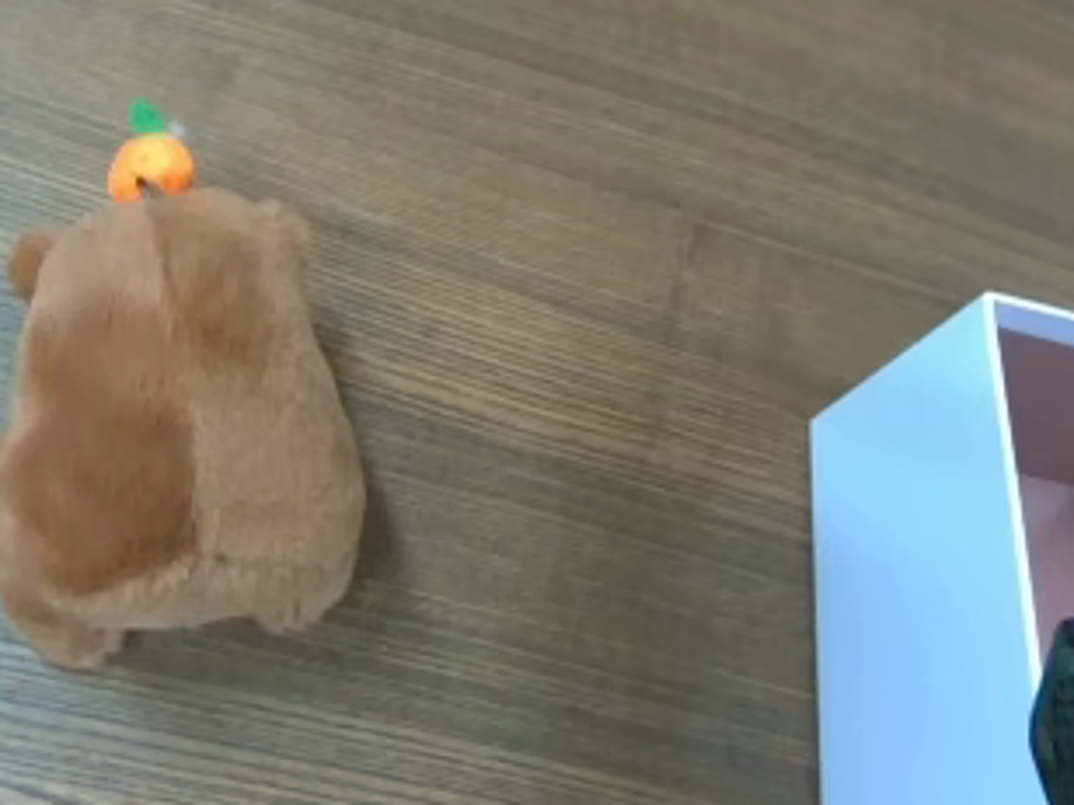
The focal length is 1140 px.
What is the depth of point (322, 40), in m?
0.387
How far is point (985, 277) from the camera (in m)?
0.418
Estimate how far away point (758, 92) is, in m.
0.433
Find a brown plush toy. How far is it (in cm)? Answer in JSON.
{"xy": [176, 510], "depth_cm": 22.1}
